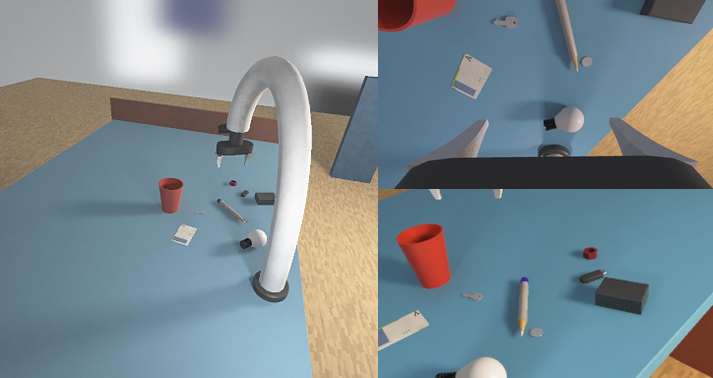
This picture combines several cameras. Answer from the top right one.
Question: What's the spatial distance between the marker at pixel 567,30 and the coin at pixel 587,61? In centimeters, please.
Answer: My estimate is 7.2 cm.

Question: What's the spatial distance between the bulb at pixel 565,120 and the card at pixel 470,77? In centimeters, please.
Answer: My estimate is 20.9 cm.

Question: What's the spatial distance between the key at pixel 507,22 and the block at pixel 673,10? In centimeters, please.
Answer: My estimate is 25.1 cm.

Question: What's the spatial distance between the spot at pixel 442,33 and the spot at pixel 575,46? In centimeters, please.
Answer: My estimate is 23.6 cm.

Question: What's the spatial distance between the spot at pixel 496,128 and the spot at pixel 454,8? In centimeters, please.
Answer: My estimate is 25.9 cm.

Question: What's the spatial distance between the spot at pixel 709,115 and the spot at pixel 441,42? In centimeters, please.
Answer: My estimate is 193.7 cm.

